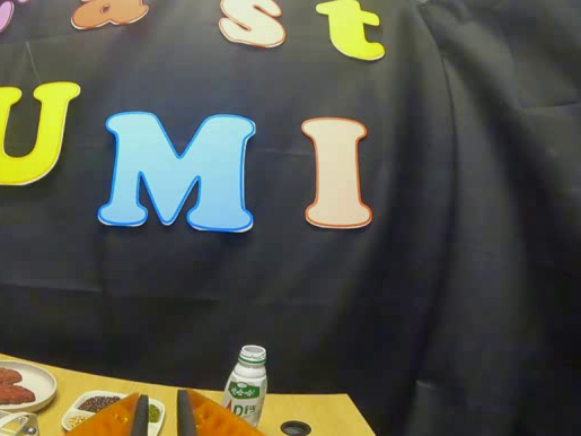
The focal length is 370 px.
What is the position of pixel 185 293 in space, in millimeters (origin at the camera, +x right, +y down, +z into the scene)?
(-223, 187, 762)

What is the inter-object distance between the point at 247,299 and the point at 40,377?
47.7 cm

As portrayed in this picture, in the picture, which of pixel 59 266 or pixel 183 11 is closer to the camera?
pixel 59 266

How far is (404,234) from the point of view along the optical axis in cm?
88.5

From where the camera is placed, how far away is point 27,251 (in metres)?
0.672

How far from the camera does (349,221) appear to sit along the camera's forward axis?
857 millimetres

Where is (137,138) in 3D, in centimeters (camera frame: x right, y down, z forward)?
(-32.6, -20.8, 74.8)

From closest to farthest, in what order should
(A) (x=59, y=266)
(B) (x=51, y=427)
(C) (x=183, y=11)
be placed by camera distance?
(B) (x=51, y=427) < (A) (x=59, y=266) < (C) (x=183, y=11)

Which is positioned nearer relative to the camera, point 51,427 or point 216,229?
point 51,427

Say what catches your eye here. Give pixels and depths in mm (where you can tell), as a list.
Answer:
- bottle [245, 386]: 445 mm
- small divided dish [93, 404]

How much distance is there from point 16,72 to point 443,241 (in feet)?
3.831

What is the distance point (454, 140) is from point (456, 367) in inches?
24.32

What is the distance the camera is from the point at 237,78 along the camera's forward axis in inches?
32.09

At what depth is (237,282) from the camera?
2.593 feet

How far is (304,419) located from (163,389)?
28.3cm

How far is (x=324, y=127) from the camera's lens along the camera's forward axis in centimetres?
85.6

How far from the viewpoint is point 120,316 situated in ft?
2.372

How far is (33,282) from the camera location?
0.672 meters
